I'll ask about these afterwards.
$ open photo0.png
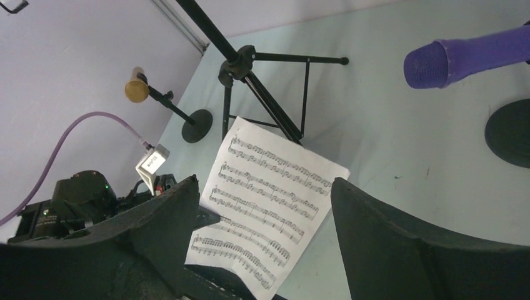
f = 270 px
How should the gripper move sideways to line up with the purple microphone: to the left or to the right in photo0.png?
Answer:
Right
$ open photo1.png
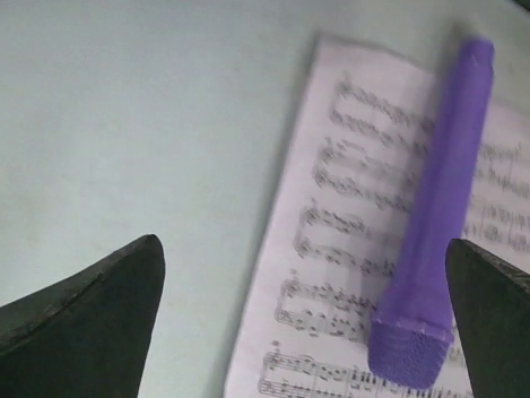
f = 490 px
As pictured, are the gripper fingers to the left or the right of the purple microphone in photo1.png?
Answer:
Left
